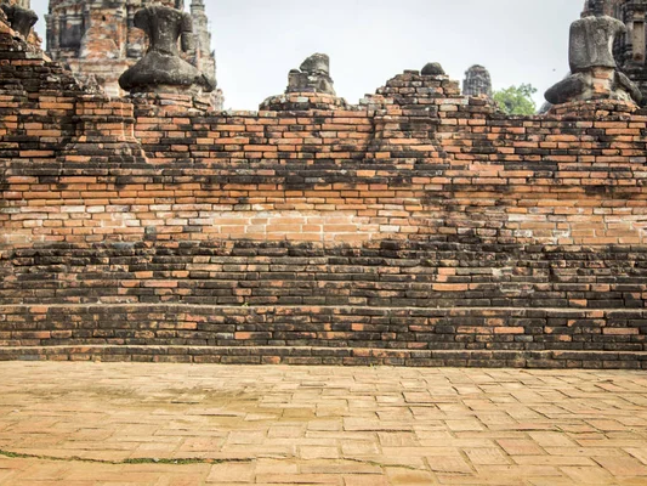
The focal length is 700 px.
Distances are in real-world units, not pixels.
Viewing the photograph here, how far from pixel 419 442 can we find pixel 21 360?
3.73 metres

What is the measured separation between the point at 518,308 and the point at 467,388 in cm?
138

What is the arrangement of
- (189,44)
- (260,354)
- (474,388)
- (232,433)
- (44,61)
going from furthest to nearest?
1. (189,44)
2. (44,61)
3. (260,354)
4. (474,388)
5. (232,433)

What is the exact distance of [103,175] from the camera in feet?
21.0

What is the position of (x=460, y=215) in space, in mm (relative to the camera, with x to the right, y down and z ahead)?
(1268, -252, 6451)

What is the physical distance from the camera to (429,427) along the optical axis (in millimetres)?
3874

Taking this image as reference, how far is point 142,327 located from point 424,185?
2.80 m

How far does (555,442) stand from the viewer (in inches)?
141

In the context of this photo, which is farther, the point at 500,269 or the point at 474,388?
the point at 500,269

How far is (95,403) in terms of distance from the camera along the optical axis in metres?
4.32

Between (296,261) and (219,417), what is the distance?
2.35 m

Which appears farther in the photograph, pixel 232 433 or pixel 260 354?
pixel 260 354

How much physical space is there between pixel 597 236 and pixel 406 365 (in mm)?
2224

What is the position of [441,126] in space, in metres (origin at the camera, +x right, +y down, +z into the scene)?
(1.13, -1.11, 6.68)

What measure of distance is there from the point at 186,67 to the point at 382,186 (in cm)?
260

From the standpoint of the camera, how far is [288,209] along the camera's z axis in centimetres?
642

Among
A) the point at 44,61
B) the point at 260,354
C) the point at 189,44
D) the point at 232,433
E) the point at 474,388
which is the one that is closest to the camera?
the point at 232,433

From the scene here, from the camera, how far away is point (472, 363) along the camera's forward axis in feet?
18.7

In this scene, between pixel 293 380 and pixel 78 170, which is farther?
pixel 78 170

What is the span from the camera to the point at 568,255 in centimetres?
628

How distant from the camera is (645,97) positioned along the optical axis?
1152 cm

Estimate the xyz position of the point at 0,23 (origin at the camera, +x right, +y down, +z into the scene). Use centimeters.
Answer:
(-314, -213, 682)

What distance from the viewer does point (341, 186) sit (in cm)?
641
